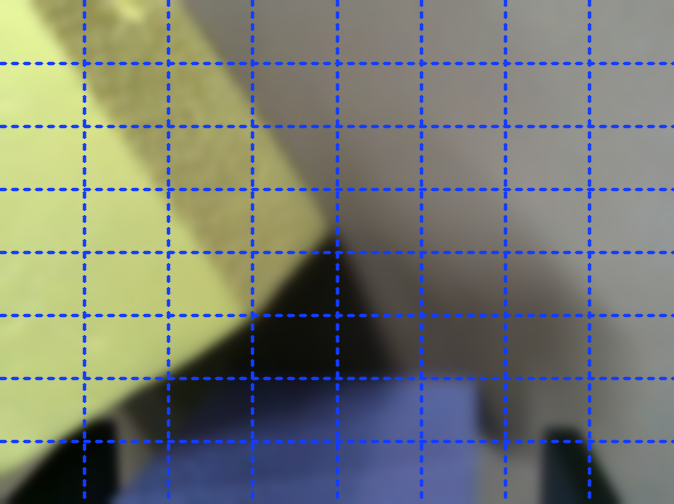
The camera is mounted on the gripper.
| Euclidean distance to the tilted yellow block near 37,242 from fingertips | 0.092 m |
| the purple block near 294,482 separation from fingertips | 0.044 m |
